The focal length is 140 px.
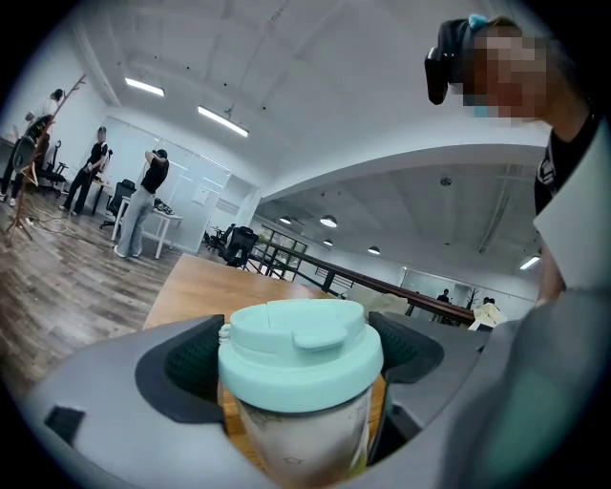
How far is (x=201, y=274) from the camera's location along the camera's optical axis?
1.649 feet

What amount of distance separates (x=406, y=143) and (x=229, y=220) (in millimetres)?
5613

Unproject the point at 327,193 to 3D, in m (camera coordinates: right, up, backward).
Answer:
(0.890, 1.842, -4.950)

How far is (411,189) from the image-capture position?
3.172m

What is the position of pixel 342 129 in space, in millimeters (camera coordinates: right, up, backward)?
(663, 1953, -2012)

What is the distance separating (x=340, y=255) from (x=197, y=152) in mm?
6605

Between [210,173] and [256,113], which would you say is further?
[210,173]

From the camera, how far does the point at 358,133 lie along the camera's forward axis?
164.9 centimetres

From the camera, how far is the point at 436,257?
4467 mm

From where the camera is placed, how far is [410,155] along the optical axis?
101.3 cm

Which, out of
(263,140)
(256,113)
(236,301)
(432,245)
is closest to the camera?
(236,301)

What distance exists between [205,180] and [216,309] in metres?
4.085

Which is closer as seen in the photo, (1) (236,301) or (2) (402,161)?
(1) (236,301)

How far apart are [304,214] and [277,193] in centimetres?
307.8

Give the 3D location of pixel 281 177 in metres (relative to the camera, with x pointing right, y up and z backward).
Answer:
(-0.554, 1.721, -3.444)

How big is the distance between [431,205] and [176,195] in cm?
686.6

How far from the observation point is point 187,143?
266.4 centimetres

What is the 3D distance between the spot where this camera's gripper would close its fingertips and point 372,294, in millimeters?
737

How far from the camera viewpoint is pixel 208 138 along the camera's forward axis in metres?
2.919

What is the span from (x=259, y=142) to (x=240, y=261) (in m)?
3.382

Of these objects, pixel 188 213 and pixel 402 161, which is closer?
pixel 402 161

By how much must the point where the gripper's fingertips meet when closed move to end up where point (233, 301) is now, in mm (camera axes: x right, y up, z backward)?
(-234, -130, -315)

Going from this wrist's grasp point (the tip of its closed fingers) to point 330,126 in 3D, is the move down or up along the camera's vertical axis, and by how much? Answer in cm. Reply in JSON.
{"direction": "up", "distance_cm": 241.2}

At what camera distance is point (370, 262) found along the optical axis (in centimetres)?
611.2

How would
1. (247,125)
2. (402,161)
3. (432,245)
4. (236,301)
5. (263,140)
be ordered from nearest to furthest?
1. (236,301)
2. (402,161)
3. (247,125)
4. (263,140)
5. (432,245)

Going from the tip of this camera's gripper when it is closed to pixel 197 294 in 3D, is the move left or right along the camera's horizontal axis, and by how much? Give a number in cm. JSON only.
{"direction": "left", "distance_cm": 31.7}

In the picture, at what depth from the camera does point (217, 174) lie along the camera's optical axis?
3.299 metres
